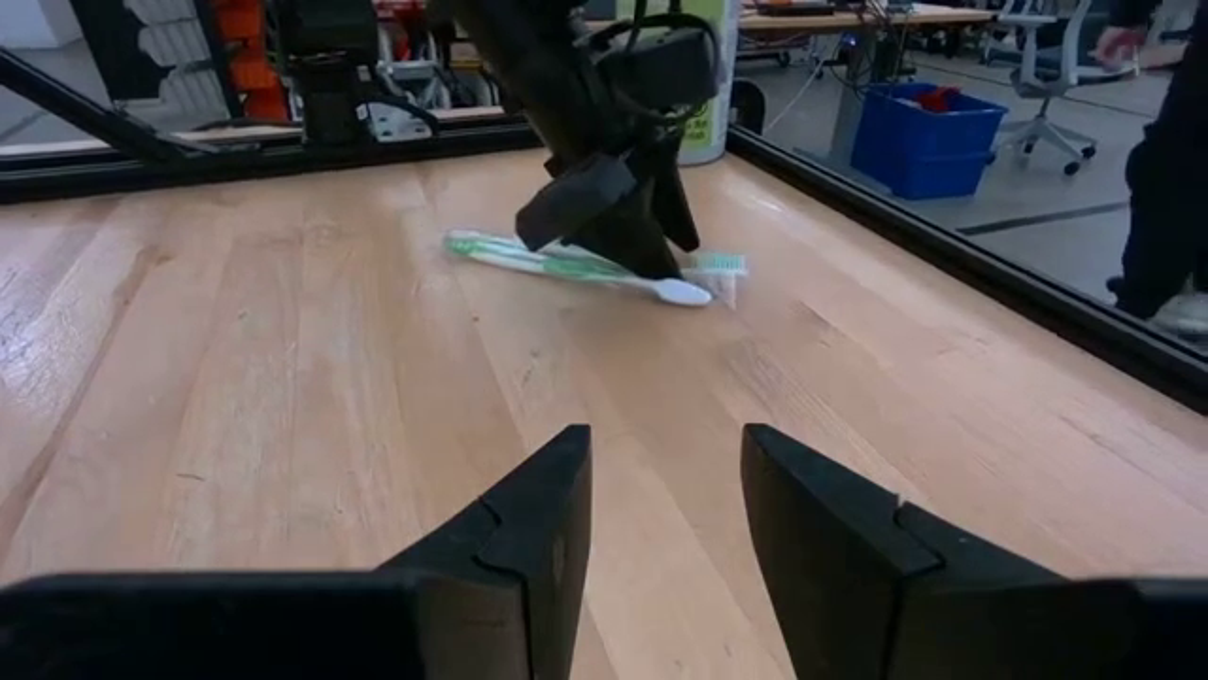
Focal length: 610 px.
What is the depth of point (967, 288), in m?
0.38
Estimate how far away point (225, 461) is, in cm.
25.4
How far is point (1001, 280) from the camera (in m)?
0.37
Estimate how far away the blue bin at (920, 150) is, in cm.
253.7
